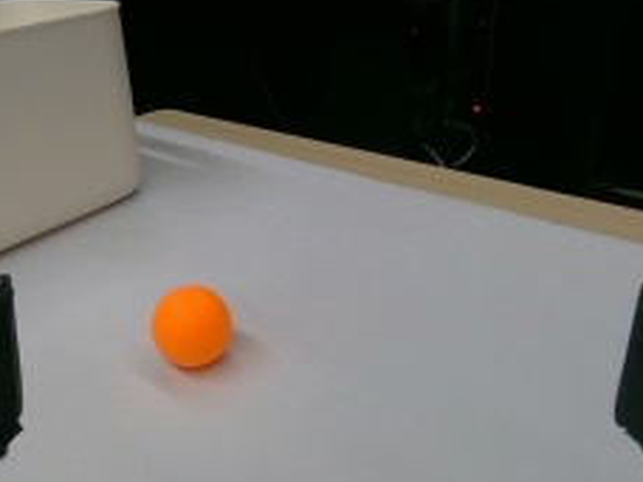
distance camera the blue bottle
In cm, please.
Blue bottle not found
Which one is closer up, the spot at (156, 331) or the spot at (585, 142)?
spot at (156, 331)
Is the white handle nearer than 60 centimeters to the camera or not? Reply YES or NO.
No white handle in view
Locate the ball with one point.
(190, 325)
